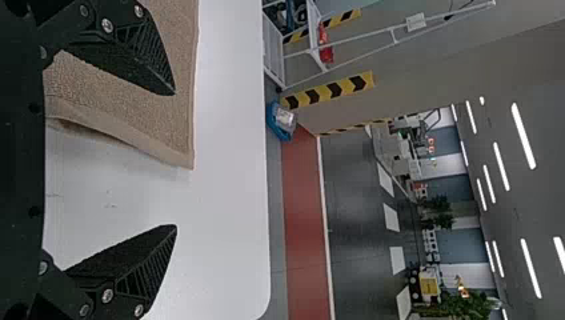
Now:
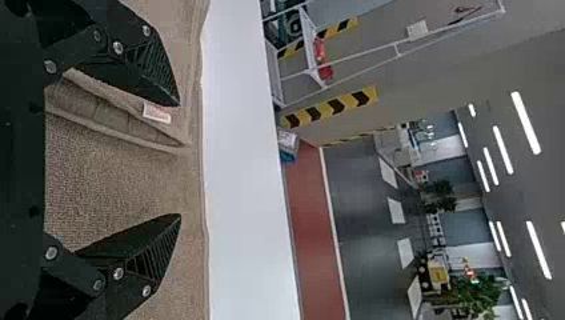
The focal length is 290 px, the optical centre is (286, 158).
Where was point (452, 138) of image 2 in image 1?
[453, 155]
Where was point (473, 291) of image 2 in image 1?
[463, 306]
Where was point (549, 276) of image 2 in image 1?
[539, 295]
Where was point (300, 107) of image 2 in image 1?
[300, 89]
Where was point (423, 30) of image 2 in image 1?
[420, 20]
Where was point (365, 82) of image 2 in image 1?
[363, 67]
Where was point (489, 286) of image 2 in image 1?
[480, 302]
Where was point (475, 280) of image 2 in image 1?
[465, 295]
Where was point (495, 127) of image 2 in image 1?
[494, 143]
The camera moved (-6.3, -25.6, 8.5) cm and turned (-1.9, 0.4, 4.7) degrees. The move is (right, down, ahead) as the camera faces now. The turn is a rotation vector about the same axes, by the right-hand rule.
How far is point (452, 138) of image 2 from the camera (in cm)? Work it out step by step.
Match in image 1: (453, 155)
Lens distortion: small
Corrected for the turn = (453, 155) rotated by (1.9, -0.4, -4.7) degrees = (449, 132)
Parallax in y = 132 - 138 = -6 px, too small to triangulate
Depth: about 1233.7 cm
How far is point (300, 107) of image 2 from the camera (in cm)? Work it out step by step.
Match in image 1: (300, 89)
Lens distortion: small
Corrected for the turn = (300, 89) rotated by (1.9, -0.4, -4.7) degrees = (292, 78)
Parallax in y = 78 - 107 = -29 px
Pixels from centre = 78 - 158 = -80 px
Depth = (focal length * move down - pixels from centre * move ahead) / parallax = (290 * (-25.6) - (-80) * 8.5) / (-29) = (-7424 - (-680)) / (-29) = -6744 / (-29) = 232.6 cm
